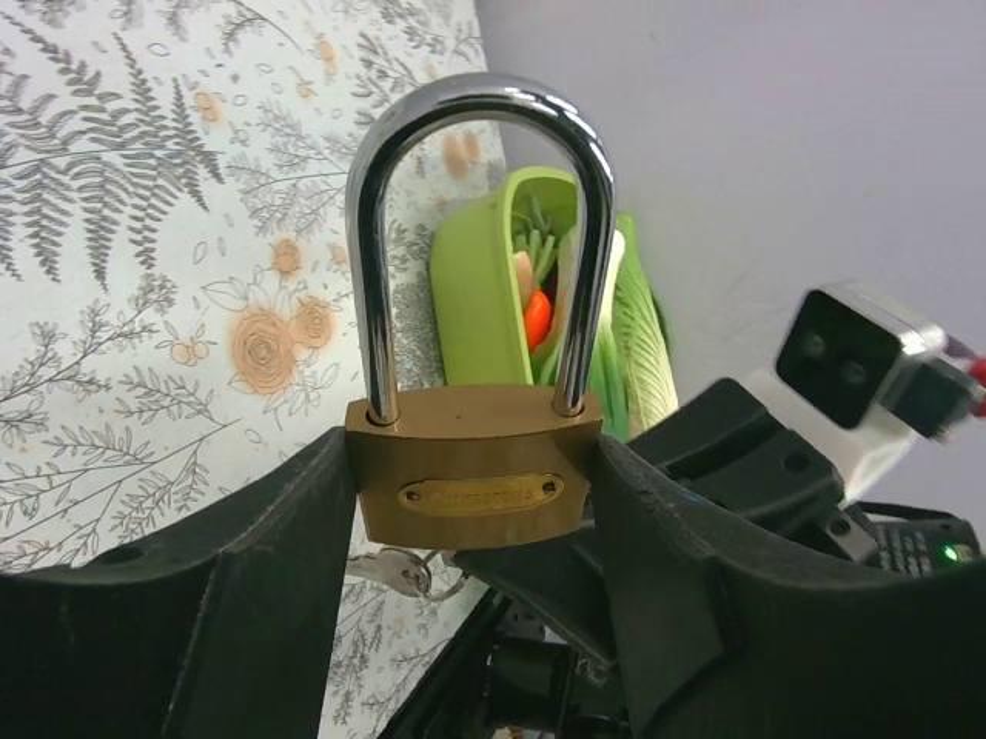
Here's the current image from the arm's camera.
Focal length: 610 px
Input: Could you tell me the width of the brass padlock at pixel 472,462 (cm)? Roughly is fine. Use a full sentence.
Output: The real width of the brass padlock at pixel 472,462 is roughly 4 cm.
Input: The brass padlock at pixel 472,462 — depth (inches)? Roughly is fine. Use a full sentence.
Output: In this image, the depth of the brass padlock at pixel 472,462 is roughly 5 in.
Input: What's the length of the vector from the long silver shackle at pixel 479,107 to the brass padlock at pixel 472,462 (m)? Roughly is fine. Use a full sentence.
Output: A string stretched from the long silver shackle at pixel 479,107 to the brass padlock at pixel 472,462 would measure 0.07 m.
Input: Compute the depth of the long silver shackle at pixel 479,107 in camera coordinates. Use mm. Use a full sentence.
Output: In this image, the depth of the long silver shackle at pixel 479,107 is roughly 87 mm.
